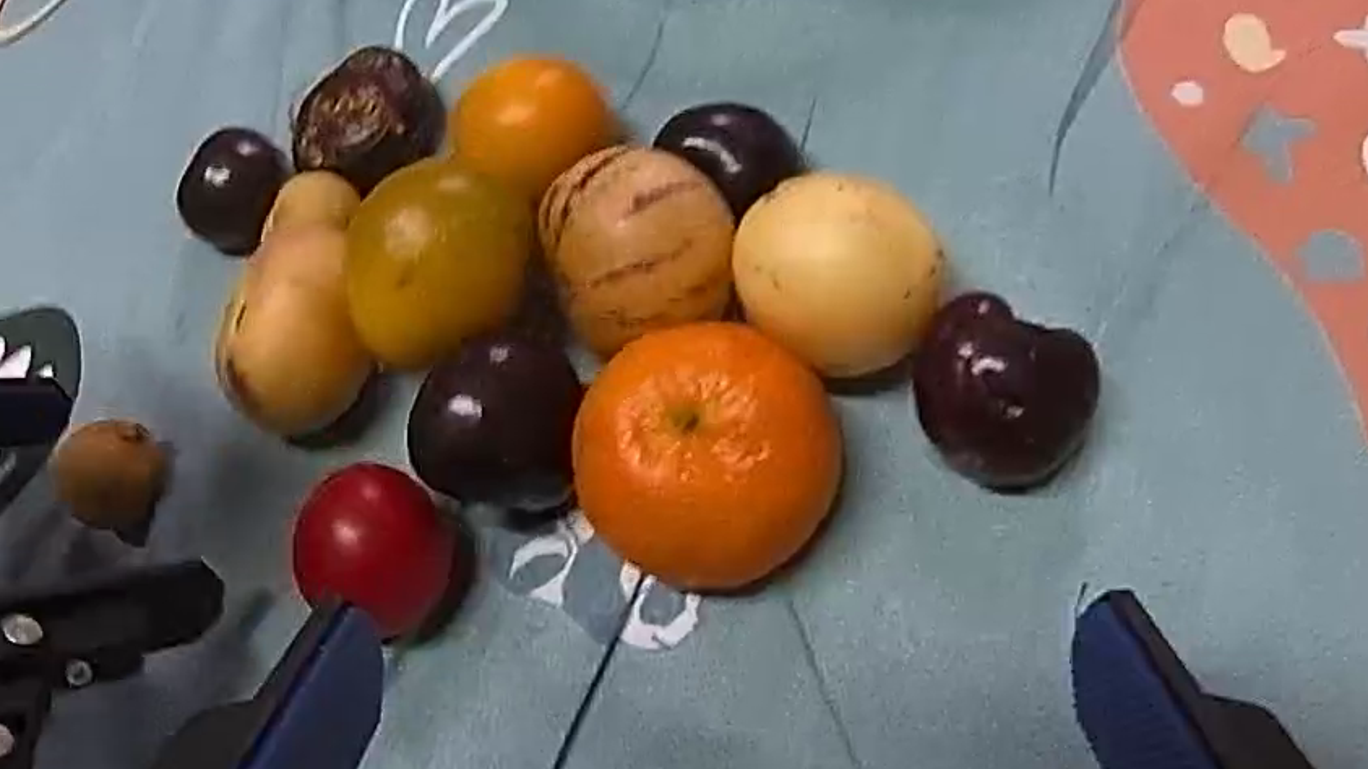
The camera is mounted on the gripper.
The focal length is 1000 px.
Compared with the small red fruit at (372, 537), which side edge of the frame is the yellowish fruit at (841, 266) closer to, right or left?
right
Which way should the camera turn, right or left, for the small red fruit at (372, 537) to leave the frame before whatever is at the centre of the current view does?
right
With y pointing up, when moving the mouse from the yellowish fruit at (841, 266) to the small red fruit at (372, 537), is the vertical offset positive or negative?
negative
